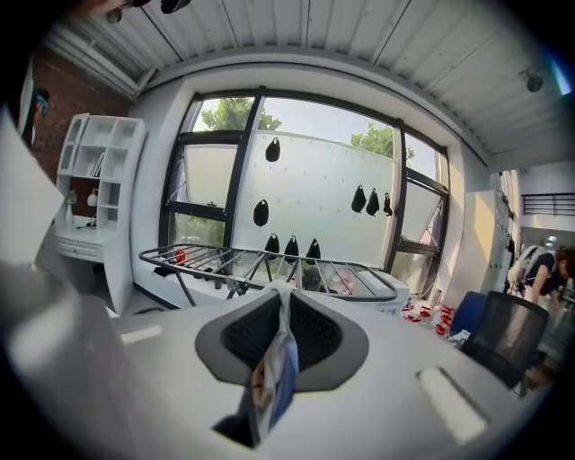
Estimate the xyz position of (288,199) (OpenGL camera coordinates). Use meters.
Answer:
(0.012, 0.242, -1.297)

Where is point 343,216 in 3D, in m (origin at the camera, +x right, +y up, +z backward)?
(0.557, 0.079, -1.291)

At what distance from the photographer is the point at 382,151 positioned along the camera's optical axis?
125.1 centimetres

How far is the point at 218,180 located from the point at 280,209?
76.0 centimetres

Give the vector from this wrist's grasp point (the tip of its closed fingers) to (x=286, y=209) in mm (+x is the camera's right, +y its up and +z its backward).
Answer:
(-7, 191, -1197)

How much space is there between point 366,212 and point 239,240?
4.362 feet

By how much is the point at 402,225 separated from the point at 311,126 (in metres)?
1.509

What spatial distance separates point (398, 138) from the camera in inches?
45.64

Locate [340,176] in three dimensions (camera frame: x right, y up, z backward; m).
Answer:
(0.534, 0.476, -1.269)

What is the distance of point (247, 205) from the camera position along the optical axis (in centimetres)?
131.2

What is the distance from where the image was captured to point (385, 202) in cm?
124.4

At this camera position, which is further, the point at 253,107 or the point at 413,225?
the point at 413,225

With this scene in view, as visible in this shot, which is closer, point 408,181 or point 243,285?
point 243,285

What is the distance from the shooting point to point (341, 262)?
0.863 metres

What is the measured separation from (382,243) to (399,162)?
36.39 inches

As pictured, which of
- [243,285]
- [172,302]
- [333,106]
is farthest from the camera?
[333,106]

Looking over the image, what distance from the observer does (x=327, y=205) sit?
129.0 centimetres

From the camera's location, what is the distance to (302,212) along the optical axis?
1.300 metres

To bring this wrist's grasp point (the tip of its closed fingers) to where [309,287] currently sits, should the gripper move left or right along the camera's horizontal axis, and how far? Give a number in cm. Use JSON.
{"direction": "right", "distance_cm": 19.0}

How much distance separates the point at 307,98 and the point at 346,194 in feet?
3.894

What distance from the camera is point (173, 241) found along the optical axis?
1424 mm

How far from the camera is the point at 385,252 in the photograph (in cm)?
127.2

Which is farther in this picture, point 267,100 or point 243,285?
point 267,100

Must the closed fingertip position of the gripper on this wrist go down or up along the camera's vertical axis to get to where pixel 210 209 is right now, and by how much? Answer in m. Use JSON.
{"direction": "up", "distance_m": 0.195}

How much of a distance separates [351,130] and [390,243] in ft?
4.266

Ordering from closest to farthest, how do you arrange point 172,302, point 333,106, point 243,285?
point 243,285 < point 172,302 < point 333,106

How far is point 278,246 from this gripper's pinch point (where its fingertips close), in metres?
1.222
